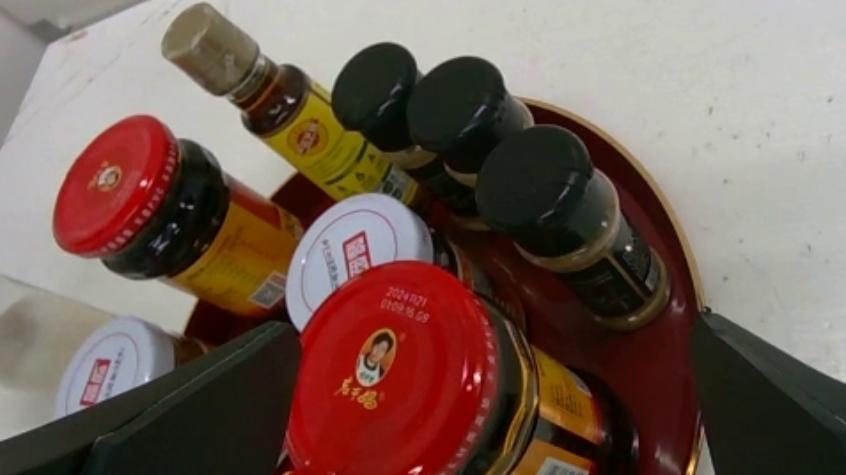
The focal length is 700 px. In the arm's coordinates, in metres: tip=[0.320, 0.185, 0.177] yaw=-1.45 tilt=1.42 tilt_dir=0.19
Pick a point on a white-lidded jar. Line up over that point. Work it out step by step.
White-lidded jar: pixel (368, 229)
Going straight down, the gripper lands at: (683, 466)
Error right in the picture ≈ -0.083 m
Error up in the picture ≈ 0.079 m
Picture right, in the arm's axes = (cos(yaw), sin(yaw)) = (cos(-1.45), sin(-1.45)) = (0.121, -0.993)
Picture up, in the arm's axes = (-sin(yaw), cos(yaw)) = (0.993, 0.121)
Move = error right * picture right + error up * picture up = -0.083 * (0.121, -0.993) + 0.079 * (0.993, 0.121) = (0.068, 0.092) m
Target = tip + move = (0.320, 0.185) + (0.068, 0.092) = (0.388, 0.277) m
Distance to move = sqrt(0.068^2 + 0.092^2) = 0.114 m
Lined up to begin with (within 0.02 m)? 0.114 >= 0.02, so no
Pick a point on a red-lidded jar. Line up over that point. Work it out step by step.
Red-lidded jar: pixel (431, 413)
Going straight down, the gripper lands at: (683, 466)
Error right in the picture ≈ -0.026 m
Error up in the picture ≈ -0.009 m (as if seen from straight overhead; perspective puts the point's pixel above the landing spot)
Picture right, in the arm's axes = (cos(yaw), sin(yaw)) = (cos(-1.45), sin(-1.45)) = (0.121, -0.993)
Picture up, in the arm's axes = (-sin(yaw), cos(yaw)) = (0.993, 0.121)
Move = error right * picture right + error up * picture up = -0.026 * (0.121, -0.993) + (-0.009) * (0.993, 0.121) = (-0.012, 0.025) m
Target = tip + move = (0.320, 0.185) + (-0.012, 0.025) = (0.308, 0.210) m
Distance to move = sqrt((-0.012)^2 + 0.025^2) = 0.028 m
Lined up to begin with (within 0.02 m)? 0.028 >= 0.02, so no
